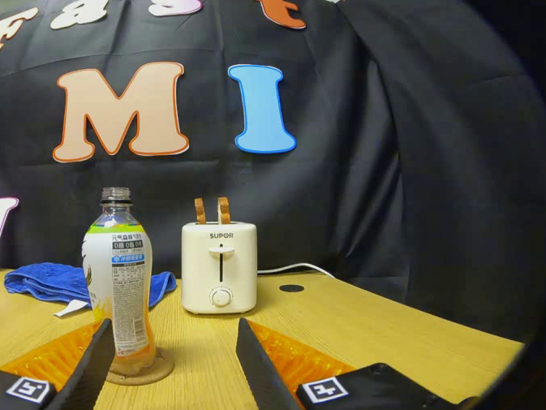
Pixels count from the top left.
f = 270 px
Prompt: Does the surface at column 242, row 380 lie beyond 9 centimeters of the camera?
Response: Yes.

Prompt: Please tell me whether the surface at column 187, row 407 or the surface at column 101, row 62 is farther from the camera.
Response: The surface at column 101, row 62.

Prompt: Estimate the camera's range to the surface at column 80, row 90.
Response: 56.1 centimeters.

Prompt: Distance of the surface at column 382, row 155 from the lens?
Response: 83.2 centimeters.

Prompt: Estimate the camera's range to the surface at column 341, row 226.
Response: 80.1 centimeters.

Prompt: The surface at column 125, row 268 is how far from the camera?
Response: 18.3 centimeters.

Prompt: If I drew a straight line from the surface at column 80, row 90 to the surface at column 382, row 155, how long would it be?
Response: 99.4 centimeters.

